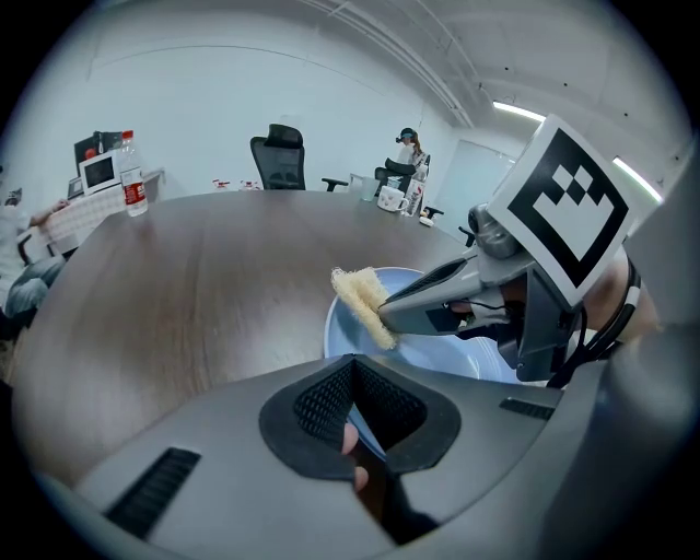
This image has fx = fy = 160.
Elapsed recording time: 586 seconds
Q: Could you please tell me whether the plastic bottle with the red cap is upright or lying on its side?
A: It is upright.
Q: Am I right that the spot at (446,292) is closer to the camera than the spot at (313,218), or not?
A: Yep
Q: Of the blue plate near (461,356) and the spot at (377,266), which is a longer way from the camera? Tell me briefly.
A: The spot at (377,266), I'd say.
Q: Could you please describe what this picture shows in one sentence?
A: A wide-angle view shows two grey grippers at a brown table, one of them holding a cream-coloured, sponge-like pad over a light blue dish, with chairs and people in the background.
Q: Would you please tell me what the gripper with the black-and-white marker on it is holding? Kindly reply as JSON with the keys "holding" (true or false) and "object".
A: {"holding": true, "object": "rough, cream-coloured sponge-like pad"}
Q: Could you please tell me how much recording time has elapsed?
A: The elapsed recording time is 586 seconds.
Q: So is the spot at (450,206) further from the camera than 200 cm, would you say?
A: Yep
